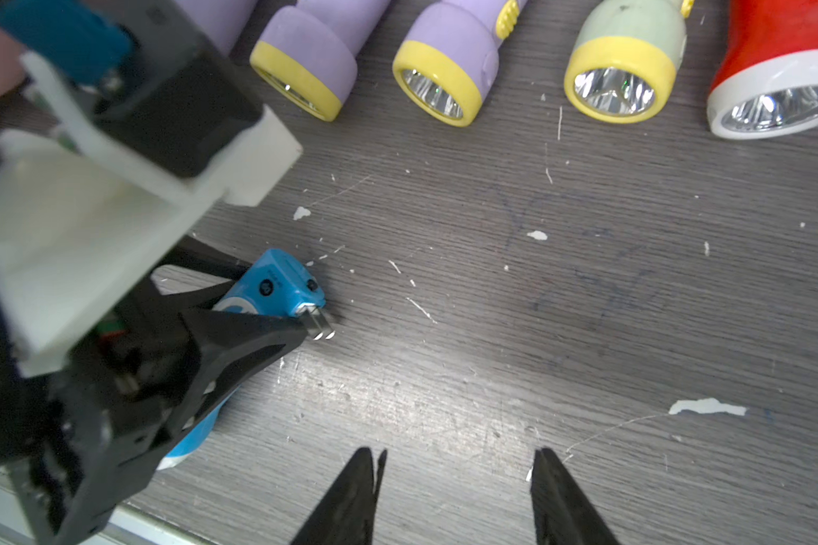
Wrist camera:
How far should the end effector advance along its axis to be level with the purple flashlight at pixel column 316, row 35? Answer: 131 millimeters
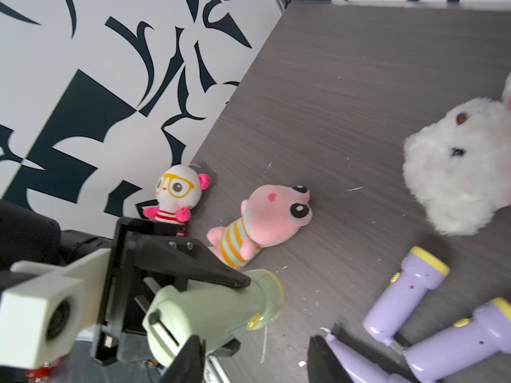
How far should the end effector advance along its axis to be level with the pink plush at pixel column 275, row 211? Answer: 289 millimeters
